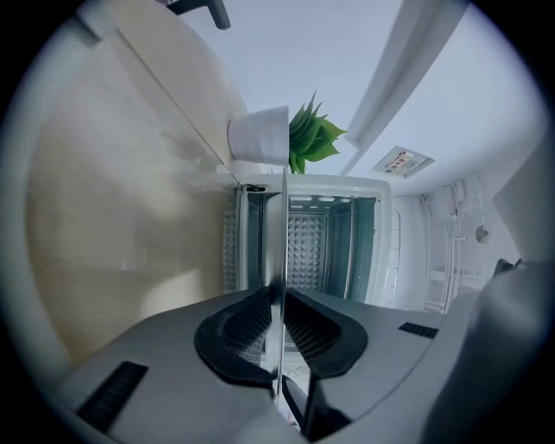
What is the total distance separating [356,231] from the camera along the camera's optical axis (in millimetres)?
240

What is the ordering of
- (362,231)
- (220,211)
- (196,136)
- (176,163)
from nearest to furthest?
(176,163), (196,136), (220,211), (362,231)

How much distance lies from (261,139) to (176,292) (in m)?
0.220

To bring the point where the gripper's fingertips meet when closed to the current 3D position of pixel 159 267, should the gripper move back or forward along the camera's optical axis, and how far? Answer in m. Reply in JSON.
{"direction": "back", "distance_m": 0.031}

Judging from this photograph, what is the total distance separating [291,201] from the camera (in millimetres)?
254

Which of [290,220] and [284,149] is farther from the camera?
[290,220]

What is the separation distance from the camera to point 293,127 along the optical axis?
192 millimetres

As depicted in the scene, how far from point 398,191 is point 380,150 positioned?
1089 mm

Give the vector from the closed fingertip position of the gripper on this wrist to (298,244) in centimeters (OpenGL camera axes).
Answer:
(6.2, -2.9, -33.1)

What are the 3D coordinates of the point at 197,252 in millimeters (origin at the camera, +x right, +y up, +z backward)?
(-90, -36, -130)

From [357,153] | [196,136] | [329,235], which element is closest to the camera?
[196,136]

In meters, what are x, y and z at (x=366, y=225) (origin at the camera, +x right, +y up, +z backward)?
(0.162, -0.008, -0.214)

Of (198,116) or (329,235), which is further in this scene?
(329,235)

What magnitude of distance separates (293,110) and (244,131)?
88.3 cm

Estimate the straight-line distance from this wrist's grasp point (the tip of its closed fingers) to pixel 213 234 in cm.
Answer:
11.4

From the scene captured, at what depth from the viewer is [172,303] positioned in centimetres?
8.6

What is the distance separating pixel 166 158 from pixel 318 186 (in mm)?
189

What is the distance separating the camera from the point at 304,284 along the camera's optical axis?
0.438 metres

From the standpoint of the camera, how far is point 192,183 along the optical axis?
0.391 ft

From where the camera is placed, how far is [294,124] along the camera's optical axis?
19.4cm

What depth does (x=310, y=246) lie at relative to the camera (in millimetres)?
438

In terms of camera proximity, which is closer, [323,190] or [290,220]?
[323,190]

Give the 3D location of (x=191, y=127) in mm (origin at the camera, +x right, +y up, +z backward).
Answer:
(-90, 96, -103)

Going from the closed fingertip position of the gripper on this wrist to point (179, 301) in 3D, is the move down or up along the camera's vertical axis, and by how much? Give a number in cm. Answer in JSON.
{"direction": "down", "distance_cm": 2.4}

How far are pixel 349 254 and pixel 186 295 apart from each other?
282 millimetres

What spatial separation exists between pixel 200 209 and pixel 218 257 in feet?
0.252

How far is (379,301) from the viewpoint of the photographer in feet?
0.578
